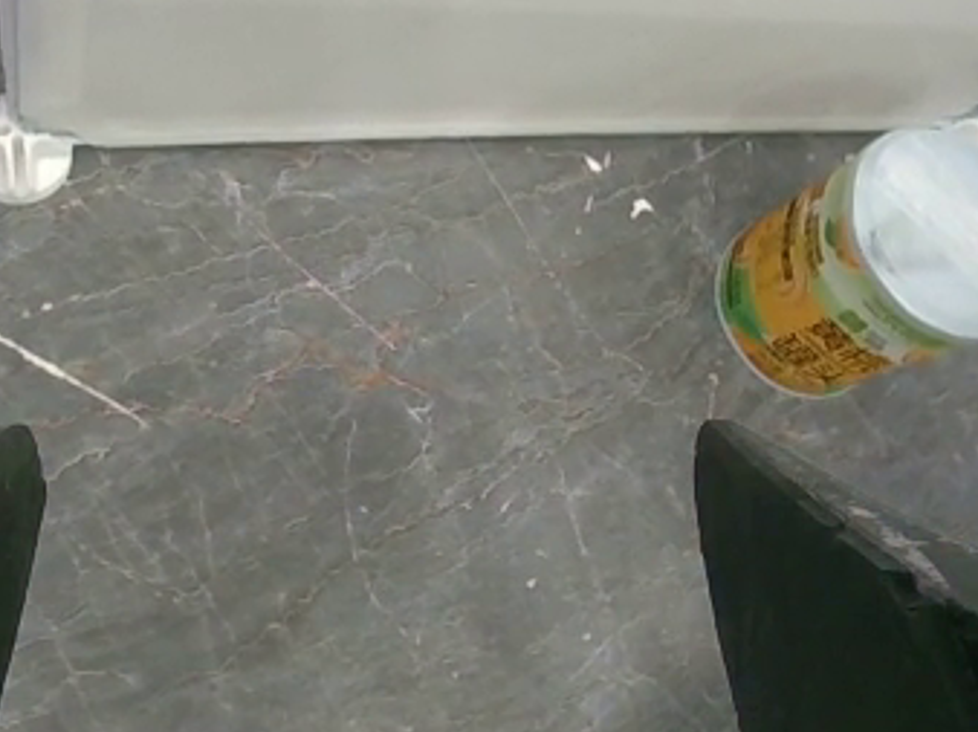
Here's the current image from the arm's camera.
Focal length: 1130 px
(1) In which direction and by how much should the end effector translate sideways to align with the pale-lidded round can @ <904, 258>?
(a) right: 0.17 meters
(b) left: 0.17 meters
Solution: a
(2) Should you shift left or right to be lined up with the translucent pale lid @ <944, 218>?
(a) left
(b) right
Solution: b
(3) The pale-lidded round can @ <904, 258>: how far in front of the fingers, along the direction the hand points?
(a) 0.16 meters
(b) 0.08 meters
(c) 0.33 meters
Solution: a
(4) How far away along the pointing direction is the translucent pale lid @ <944, 218> from the gripper fingertips?
(a) 0.18 meters
(b) 0.12 meters
Solution: a
